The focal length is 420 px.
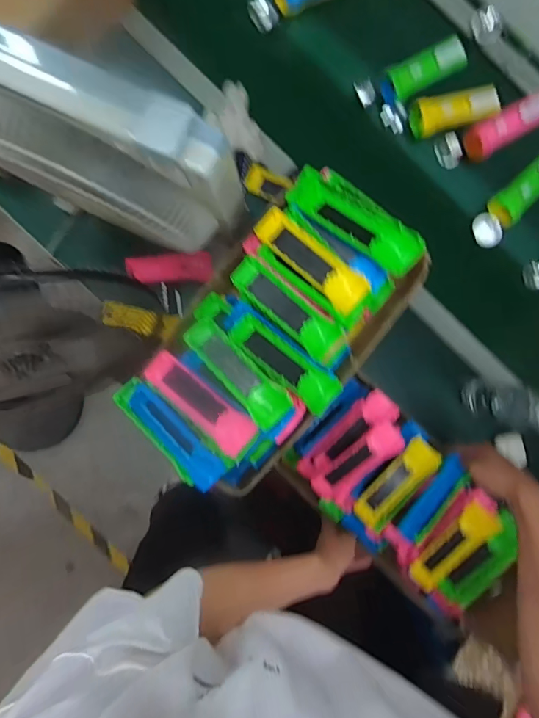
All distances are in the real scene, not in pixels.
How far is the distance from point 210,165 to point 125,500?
5.162ft

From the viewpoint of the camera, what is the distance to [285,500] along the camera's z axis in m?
1.054

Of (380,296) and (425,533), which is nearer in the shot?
(380,296)

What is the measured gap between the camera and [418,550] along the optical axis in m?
0.696

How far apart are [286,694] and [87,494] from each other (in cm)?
161.2

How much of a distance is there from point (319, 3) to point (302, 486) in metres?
0.917

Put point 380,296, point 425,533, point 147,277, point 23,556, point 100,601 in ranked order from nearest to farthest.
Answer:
point 100,601
point 380,296
point 425,533
point 147,277
point 23,556

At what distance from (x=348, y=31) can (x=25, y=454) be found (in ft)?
5.610

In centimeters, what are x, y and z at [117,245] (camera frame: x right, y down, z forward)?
(-28.5, -21.3, 79.1)

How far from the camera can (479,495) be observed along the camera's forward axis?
69.5 centimetres

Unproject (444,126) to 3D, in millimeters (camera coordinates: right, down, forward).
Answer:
(333, -442, 799)

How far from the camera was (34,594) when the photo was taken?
157.8 centimetres

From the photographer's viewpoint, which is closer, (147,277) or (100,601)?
(100,601)

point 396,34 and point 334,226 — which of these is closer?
point 334,226

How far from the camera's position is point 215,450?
1.793ft

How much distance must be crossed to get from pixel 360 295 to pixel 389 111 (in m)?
0.487

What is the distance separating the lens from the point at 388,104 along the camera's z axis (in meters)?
0.801

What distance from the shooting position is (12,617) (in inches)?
61.22

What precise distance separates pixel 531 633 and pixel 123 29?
3.564 ft

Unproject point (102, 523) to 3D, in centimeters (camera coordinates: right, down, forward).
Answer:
(-65.9, 64.7, 165.9)

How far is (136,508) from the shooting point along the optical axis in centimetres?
166.4

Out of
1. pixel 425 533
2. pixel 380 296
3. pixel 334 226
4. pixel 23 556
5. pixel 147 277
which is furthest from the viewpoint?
pixel 23 556

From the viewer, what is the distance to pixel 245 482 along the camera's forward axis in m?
0.590
